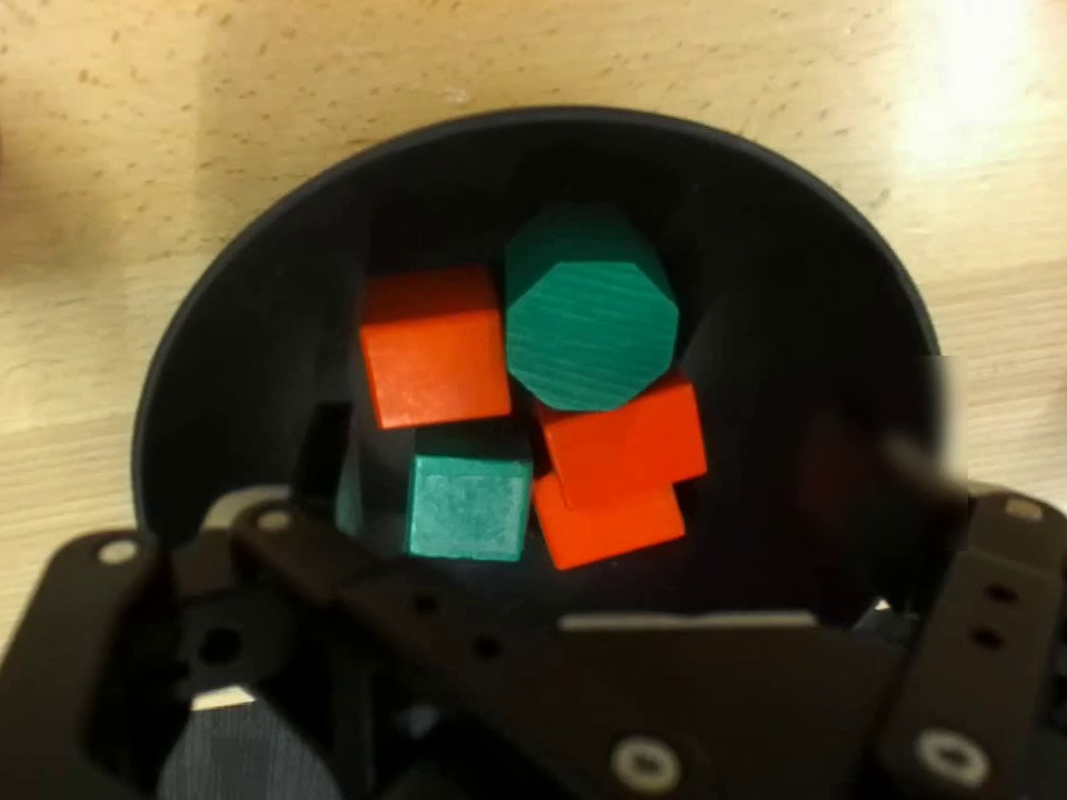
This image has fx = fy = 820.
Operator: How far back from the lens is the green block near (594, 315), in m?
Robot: 0.170m
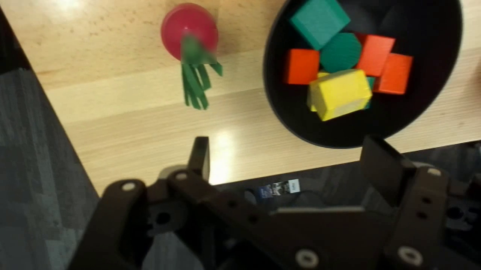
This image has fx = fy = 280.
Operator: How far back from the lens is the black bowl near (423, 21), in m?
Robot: 0.258m
